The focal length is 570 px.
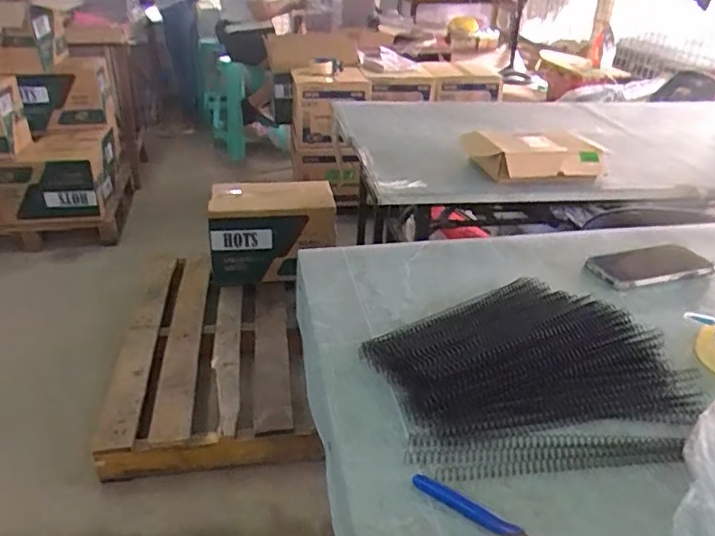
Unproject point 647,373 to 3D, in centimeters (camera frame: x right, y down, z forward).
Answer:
(30.7, 11.1, 60.2)

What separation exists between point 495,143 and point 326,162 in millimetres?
1530

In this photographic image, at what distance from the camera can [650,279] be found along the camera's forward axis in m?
0.790

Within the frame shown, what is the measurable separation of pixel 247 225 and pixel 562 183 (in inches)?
44.95

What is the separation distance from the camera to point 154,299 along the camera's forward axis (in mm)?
2149

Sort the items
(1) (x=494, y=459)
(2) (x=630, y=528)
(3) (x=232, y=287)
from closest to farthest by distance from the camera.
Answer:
(2) (x=630, y=528) < (1) (x=494, y=459) < (3) (x=232, y=287)

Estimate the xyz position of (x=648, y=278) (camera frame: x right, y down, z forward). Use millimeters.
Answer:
(403, 15, 789)

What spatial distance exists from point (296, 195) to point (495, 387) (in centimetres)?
165.0

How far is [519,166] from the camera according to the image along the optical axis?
146.6 cm

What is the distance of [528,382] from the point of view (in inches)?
22.37

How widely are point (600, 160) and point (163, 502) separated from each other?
146.6 cm

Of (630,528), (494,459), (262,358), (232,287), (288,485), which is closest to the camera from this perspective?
(630,528)

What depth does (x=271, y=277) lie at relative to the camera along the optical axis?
2.184 metres

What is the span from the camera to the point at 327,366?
0.611m

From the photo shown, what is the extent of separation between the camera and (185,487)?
1506 millimetres

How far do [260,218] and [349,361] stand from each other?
1.579m

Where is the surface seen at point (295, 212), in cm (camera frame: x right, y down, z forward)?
(-23.3, -20.9, 214.2)

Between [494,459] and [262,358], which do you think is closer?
[494,459]

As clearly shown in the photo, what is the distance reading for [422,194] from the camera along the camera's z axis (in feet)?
4.586

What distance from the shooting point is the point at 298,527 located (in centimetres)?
138.2

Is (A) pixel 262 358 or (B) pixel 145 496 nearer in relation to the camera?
(B) pixel 145 496

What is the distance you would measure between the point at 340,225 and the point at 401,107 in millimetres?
767

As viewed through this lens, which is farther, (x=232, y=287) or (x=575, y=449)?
(x=232, y=287)
